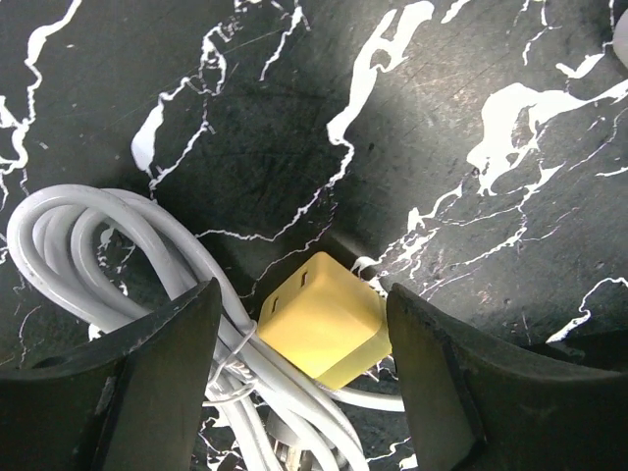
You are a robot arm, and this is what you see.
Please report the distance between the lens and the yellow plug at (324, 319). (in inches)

5.5 inches.

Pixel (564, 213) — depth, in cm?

It's about 14.9 centimetres away.

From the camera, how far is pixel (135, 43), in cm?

Approximately 12.6 centimetres.

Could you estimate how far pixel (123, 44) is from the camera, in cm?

The depth is 12.7 centimetres.

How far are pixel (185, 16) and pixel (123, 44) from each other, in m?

Around 0.024 metres, point to point.

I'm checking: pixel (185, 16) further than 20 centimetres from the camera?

no

